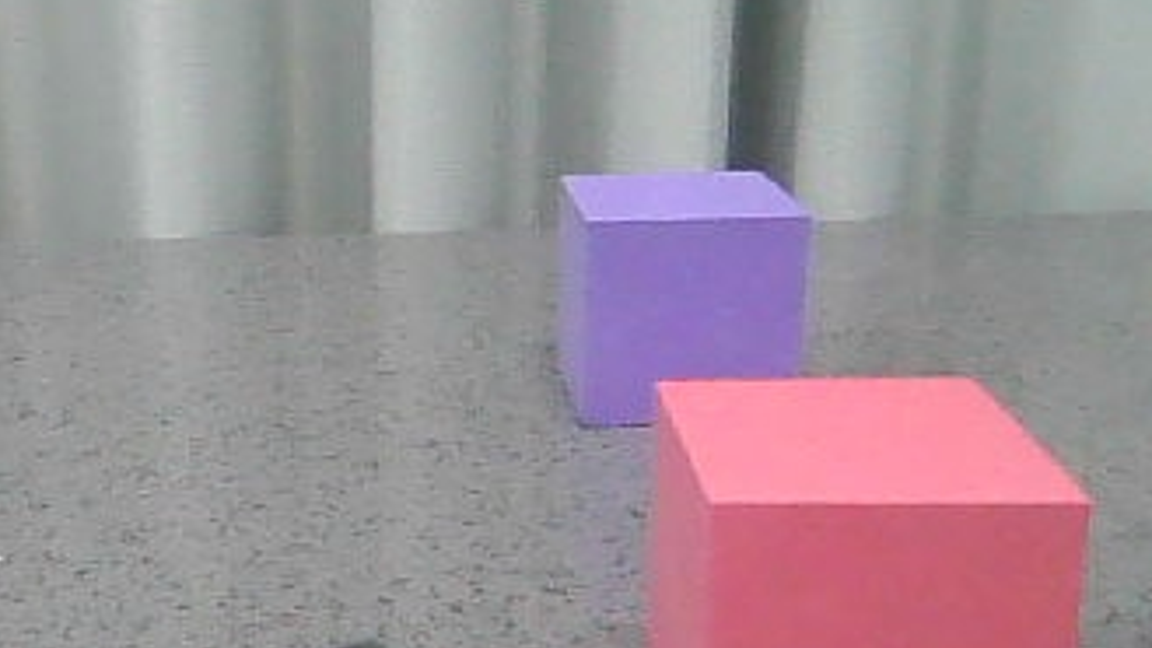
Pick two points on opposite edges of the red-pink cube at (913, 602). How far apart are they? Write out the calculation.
True size ≈ 7.5 cm
Edges: (653, 602), (1080, 602)
Apparent size = 1080 - 653 = 427 px
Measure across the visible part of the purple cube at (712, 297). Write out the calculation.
True size ≈ 6.6 cm
Edges: (561, 297), (803, 297)
Apparent size = 803 - 561 = 242 px
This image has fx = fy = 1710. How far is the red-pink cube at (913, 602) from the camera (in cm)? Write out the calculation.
Distance from the camera = focal length × true size / apparent size = 1710 × 7.5 / 427 = 30.0 cm
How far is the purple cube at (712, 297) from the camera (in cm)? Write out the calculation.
Distance from the camera = focal length × true size / apparent size = 1710 × 6.6 / 242 = 46.6 cm
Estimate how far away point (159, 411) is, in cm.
50.9
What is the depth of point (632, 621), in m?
0.37
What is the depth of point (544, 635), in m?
0.36
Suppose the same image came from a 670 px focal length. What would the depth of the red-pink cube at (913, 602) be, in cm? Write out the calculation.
Distance from the camera = focal length × true size / apparent size = 670 × 7.5 / 427 = 11.8 cm
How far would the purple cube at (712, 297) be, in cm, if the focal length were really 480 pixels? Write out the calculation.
Distance from the camera = focal length × true size / apparent size = 480 × 6.6 / 242 = 13.1 cm
